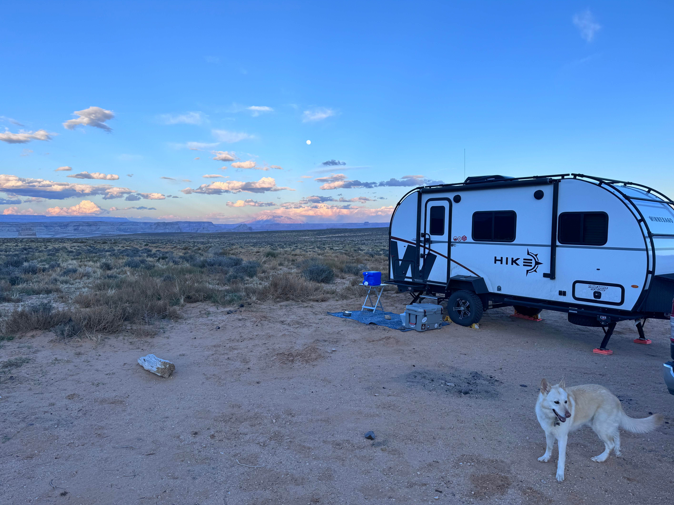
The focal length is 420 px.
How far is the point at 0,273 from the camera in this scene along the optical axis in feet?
55.1

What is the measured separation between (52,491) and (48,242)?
65.9m

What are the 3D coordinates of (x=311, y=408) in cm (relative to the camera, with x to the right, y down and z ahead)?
(-32, 194, 529)

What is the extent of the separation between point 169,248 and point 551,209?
38682mm

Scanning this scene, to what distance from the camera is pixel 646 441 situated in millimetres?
4427

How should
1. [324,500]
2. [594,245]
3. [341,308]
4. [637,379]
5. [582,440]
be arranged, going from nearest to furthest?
[324,500] < [582,440] < [637,379] < [594,245] < [341,308]

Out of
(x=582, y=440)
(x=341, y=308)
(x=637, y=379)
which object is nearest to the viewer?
(x=582, y=440)

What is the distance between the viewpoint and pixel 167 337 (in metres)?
8.56

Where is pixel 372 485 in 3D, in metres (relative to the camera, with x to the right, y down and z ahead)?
(0.31, 2.03, 3.69)

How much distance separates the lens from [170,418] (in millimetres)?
5017

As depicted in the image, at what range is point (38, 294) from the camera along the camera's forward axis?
1294 cm

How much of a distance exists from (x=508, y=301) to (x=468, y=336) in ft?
3.62

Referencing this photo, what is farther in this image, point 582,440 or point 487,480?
point 582,440

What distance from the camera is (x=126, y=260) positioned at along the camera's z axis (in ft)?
76.1

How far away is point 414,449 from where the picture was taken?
4.27 meters

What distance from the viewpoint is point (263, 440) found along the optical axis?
448 cm

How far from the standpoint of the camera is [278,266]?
69.6 feet

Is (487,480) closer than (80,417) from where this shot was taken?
Yes

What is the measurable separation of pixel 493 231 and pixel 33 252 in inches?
1273

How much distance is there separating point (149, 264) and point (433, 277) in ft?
53.3

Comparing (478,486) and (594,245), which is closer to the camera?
(478,486)

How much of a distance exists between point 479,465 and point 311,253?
2592 cm

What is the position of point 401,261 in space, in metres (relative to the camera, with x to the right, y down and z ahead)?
(1.63, 0.22, 10.72)
